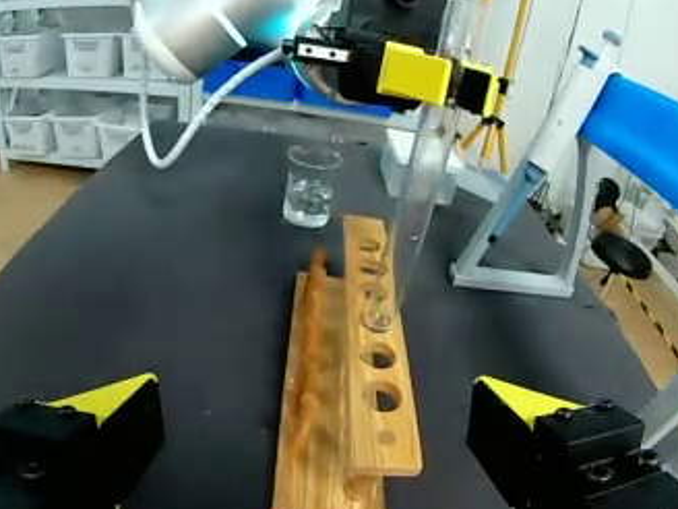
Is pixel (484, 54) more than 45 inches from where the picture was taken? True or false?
True.

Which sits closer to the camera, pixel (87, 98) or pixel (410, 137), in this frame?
Pixel (410, 137).

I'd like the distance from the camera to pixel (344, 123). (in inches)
86.0 inches.

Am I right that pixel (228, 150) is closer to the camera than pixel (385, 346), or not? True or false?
False.

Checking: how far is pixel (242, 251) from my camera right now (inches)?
18.2 inches.

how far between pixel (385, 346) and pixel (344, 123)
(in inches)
81.2 inches.

